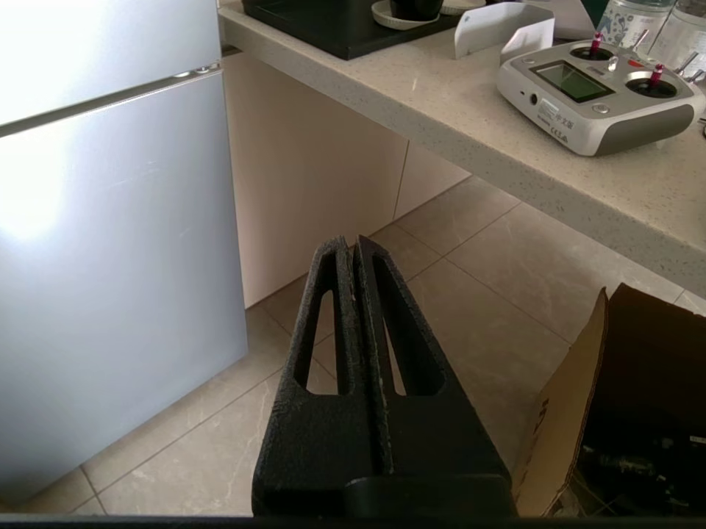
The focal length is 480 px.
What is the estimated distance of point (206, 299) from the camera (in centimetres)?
98.7

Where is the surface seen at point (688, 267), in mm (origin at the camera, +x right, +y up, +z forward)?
(298, -2, 448)

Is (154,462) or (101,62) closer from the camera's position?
(101,62)

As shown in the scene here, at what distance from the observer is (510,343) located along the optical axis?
1408 millimetres

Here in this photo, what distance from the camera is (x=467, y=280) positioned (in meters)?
1.553

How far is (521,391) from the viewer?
4.289ft

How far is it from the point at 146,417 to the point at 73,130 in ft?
2.358

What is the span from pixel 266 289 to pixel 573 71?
2.996 feet

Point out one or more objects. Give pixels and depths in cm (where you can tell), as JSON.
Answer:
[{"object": "beige tiled floor", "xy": [478, 294], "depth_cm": 152.0}, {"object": "open brown cardboard box", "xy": [573, 397]}]

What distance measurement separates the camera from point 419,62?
2.137 ft

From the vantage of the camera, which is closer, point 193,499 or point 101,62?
point 101,62

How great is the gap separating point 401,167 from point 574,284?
2.240 feet

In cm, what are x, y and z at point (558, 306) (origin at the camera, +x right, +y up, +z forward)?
(62.7, -13.0, 151.3)

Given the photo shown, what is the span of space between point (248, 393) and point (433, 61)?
910mm

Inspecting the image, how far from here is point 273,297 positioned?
1.380m

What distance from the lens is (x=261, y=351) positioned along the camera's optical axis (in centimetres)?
129.3

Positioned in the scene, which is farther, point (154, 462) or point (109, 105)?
point (154, 462)

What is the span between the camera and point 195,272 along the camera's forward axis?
920 millimetres
